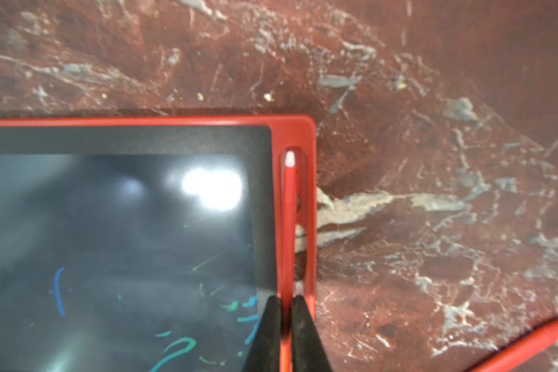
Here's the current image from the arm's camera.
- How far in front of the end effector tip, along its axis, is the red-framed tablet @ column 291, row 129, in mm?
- Approx. 16mm.
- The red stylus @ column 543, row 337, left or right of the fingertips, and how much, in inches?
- Right: 4.5in.
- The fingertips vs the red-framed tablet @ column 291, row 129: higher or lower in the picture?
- Lower.
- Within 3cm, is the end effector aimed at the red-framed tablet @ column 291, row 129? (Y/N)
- N.
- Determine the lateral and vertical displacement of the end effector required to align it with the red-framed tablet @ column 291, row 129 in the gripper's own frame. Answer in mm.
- Right: 2mm; up: 63mm.
